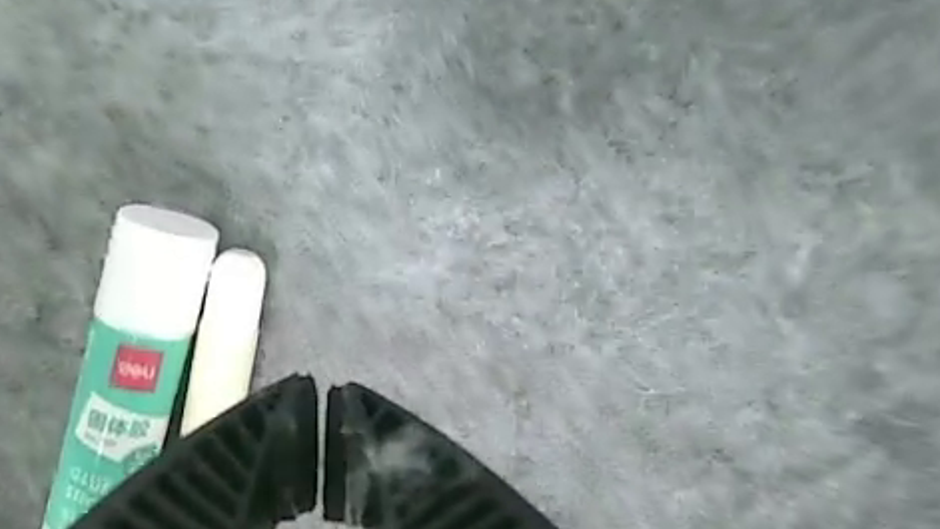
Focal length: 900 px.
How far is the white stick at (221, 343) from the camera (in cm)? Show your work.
True size ≈ 1.2 cm
Edges: (196, 338), (256, 350)
Size in pixels = √((256 − 196)² + (350 − 338)²) = 61 px
Distance from the camera = focal length × true size ÷ size in pixels = 900 × 1.2 ÷ 61 = 17.7 cm
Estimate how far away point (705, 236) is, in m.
0.174
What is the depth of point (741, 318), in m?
0.176
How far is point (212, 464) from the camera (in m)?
0.111
